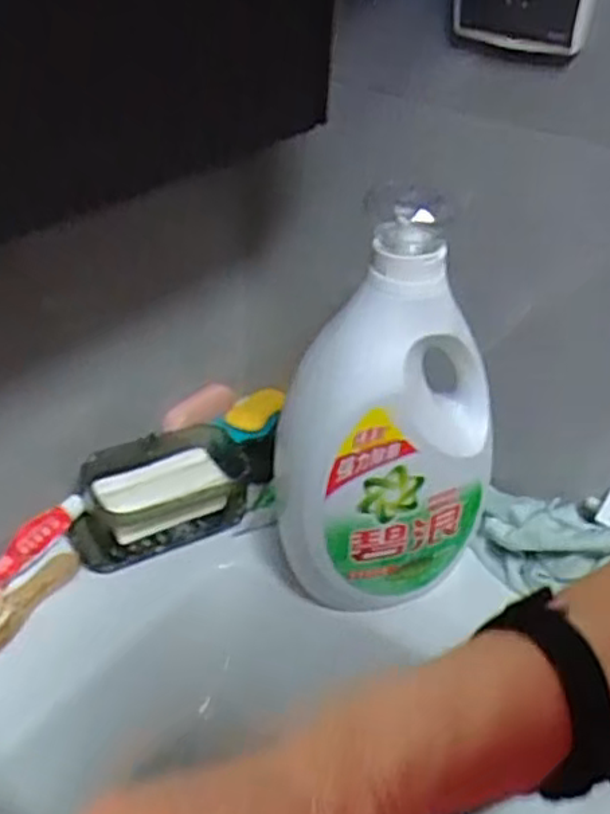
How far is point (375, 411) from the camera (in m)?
0.55
